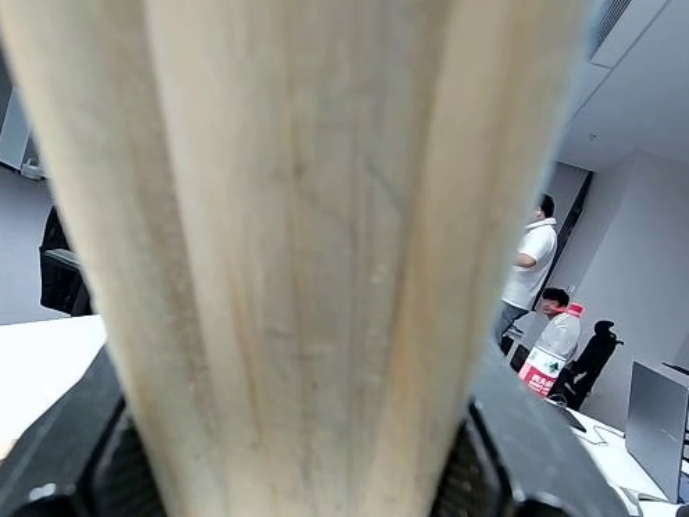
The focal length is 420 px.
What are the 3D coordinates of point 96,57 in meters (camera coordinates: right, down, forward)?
(-0.022, -0.018, 0.038)

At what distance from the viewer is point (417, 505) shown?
0.064m

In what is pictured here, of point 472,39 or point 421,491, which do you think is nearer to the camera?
point 472,39

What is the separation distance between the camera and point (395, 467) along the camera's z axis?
0.197 ft

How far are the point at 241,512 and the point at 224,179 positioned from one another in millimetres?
52

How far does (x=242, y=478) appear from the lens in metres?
0.059

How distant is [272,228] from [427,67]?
0.021m

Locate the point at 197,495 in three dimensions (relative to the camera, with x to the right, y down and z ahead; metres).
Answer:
(-0.022, 0.036, 0.061)

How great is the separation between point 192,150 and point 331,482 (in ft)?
0.163

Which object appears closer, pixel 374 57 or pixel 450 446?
pixel 374 57

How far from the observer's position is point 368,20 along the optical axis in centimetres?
3.8

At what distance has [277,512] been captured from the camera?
0.206 feet

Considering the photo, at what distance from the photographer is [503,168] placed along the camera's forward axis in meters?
0.045

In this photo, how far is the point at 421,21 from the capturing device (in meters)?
0.039

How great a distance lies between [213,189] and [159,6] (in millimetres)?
16

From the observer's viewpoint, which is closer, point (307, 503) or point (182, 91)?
point (182, 91)

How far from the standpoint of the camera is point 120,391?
5.9cm

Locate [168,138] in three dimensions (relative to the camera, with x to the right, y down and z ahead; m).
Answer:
(-0.017, -0.012, 0.041)

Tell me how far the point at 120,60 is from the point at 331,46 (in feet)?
0.063

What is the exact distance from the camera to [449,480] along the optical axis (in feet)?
0.205
